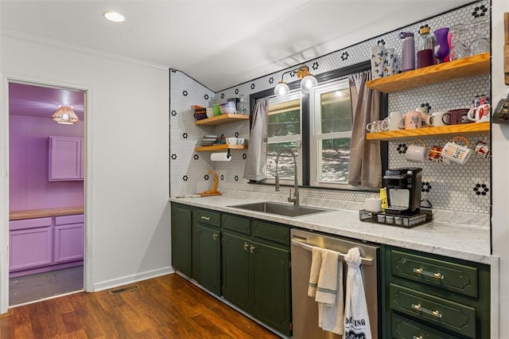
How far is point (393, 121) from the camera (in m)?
1.957
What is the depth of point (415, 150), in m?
1.926
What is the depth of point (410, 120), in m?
1.860
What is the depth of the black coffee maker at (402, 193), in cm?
183.8
